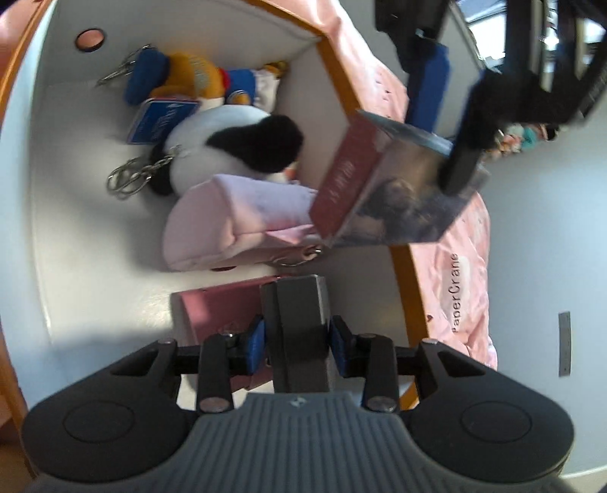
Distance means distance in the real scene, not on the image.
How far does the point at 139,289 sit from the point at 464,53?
1.888m

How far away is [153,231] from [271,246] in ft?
0.307

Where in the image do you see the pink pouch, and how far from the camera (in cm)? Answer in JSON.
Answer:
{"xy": [219, 227], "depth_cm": 13.2}

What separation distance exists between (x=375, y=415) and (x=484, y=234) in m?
1.241

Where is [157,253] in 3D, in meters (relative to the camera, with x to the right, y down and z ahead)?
(-0.096, -0.001, 0.176)

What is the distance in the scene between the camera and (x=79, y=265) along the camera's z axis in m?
0.136

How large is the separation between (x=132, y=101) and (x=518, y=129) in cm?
223.2

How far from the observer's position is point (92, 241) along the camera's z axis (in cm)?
14.6

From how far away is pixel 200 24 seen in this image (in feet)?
0.495

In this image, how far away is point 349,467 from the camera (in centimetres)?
3.8

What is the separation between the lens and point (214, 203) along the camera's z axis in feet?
0.433

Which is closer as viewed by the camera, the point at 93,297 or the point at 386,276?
the point at 93,297

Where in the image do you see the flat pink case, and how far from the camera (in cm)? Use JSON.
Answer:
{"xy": [216, 307], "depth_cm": 17.4}

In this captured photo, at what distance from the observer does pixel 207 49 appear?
0.594 feet

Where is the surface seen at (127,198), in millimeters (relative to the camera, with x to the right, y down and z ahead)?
(-117, -39, 168)

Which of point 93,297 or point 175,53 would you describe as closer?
point 93,297

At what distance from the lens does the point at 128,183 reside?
0.548ft

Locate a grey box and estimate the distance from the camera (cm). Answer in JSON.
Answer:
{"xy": [299, 310], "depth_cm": 12.9}

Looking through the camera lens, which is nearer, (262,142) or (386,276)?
(262,142)

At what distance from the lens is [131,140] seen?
0.548 feet
